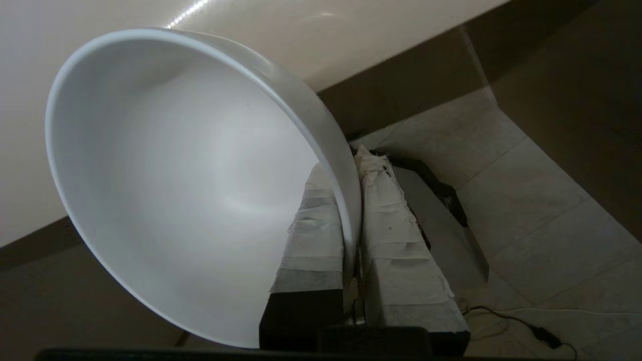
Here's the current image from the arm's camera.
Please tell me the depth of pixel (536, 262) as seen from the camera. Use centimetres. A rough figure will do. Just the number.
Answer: 136
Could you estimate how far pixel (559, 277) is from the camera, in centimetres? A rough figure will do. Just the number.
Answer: 138
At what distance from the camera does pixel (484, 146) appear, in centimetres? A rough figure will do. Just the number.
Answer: 114
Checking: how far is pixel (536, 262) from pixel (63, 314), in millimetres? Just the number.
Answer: 1713
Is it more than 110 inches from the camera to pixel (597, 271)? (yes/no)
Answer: no
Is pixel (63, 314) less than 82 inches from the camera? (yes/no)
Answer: yes
